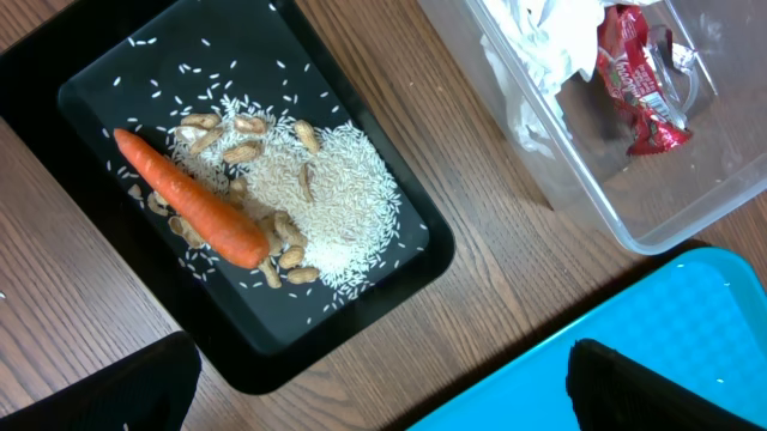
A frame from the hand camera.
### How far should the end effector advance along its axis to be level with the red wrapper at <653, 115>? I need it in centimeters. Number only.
17.7

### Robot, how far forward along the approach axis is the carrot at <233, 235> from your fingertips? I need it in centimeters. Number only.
15.9

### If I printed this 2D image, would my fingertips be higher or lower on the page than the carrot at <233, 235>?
lower

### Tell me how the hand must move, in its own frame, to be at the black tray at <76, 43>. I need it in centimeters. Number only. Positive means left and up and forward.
(20.4, 6.3, 20.7)

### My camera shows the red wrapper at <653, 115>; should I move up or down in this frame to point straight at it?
up

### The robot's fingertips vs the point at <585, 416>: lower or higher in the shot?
higher

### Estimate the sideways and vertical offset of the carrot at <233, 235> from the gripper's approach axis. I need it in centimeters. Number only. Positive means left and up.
(10.2, -5.4)

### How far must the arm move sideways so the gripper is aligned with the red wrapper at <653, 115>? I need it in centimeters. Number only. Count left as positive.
-17.0

